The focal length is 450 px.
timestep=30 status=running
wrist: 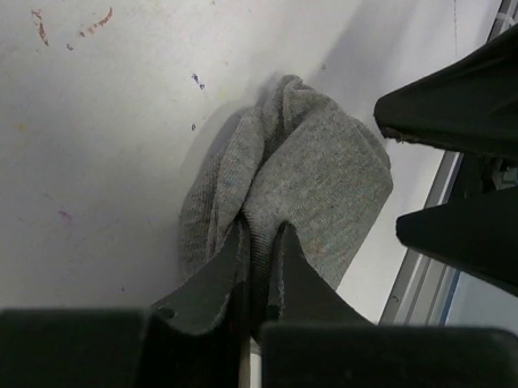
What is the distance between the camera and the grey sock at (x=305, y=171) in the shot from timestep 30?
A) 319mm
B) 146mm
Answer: B
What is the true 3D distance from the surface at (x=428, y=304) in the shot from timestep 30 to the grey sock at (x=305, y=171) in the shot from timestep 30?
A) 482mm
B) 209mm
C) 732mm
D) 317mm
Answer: B
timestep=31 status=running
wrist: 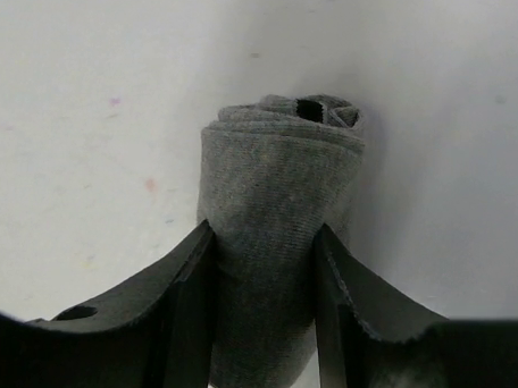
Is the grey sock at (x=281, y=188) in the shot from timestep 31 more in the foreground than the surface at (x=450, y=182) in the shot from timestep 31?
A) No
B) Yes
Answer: B
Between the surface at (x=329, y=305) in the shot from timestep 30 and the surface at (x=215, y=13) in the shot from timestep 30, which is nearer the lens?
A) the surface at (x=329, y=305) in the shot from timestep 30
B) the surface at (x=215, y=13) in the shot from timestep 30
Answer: A
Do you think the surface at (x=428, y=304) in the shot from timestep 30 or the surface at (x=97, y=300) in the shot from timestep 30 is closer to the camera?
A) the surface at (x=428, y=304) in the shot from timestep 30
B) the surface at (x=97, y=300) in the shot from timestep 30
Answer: B
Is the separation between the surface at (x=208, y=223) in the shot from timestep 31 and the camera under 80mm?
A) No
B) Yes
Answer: A
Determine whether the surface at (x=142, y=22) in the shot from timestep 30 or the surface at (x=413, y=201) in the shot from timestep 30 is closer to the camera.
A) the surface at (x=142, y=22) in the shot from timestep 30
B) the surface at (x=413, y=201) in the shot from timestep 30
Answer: A
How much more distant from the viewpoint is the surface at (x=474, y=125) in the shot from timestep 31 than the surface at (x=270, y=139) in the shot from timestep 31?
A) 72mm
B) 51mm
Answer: B
